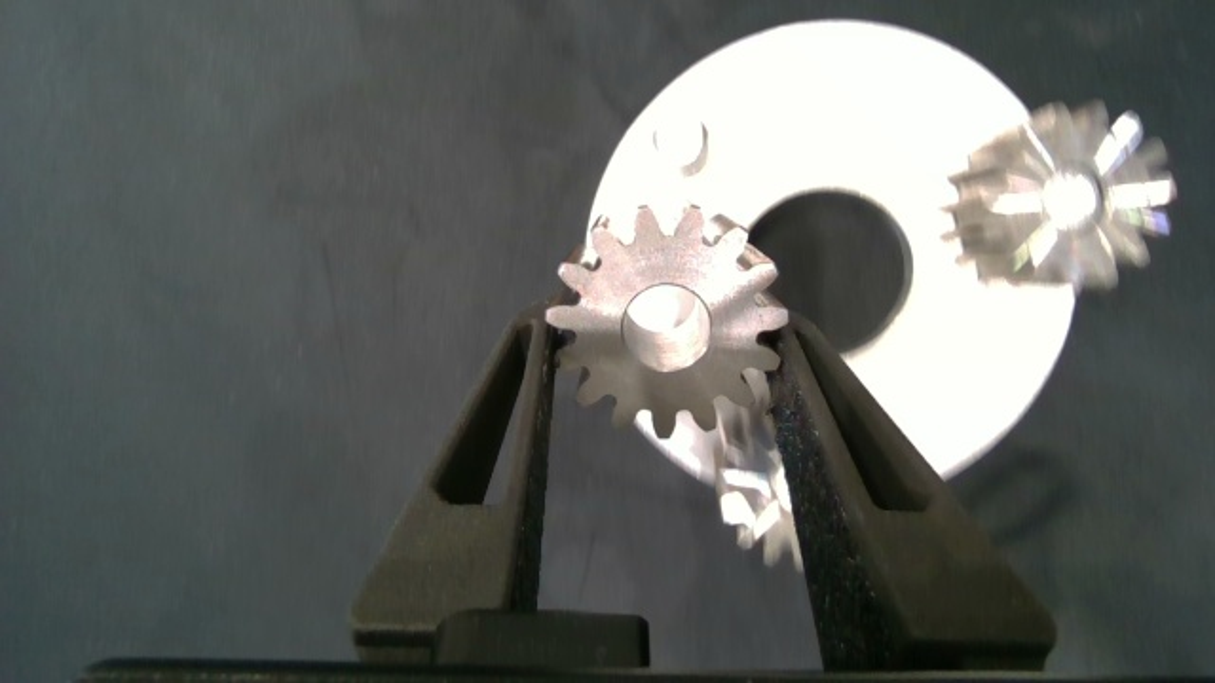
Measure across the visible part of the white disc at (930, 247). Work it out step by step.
Actual span ≈ 13.2 cm
Edges: (688, 73), (1062, 342)
Span in pixels = √((1062 - 688)² + (342 - 73)²) = 461 px
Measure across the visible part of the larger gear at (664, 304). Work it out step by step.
Actual span ≈ 3.9 cm
Edges: (638, 210), (697, 424)
Span in pixels = √((697 - 638)² + (424 - 210)²) = 222 px
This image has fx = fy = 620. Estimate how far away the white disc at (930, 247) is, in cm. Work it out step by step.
Distance from the camera = focal length × actual span / span in pixels = 620 × 13.2 / 461 = 17.8 cm
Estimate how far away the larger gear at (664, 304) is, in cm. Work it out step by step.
Distance from the camera = focal length × actual span / span in pixels = 620 × 3.9 / 222 = 10.9 cm
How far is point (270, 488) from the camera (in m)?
0.212
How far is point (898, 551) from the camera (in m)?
0.071
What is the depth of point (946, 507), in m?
0.076
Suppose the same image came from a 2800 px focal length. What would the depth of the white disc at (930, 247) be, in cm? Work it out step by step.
Distance from the camera = focal length × actual span / span in pixels = 2800 × 13.2 / 461 = 80.2 cm
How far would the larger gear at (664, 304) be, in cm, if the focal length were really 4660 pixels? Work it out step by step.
Distance from the camera = focal length × actual span / span in pixels = 4660 × 3.9 / 222 = 81.9 cm
